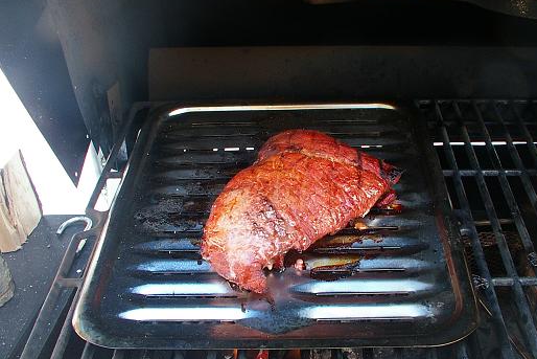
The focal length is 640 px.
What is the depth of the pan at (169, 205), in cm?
66.1
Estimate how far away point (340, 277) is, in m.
0.649
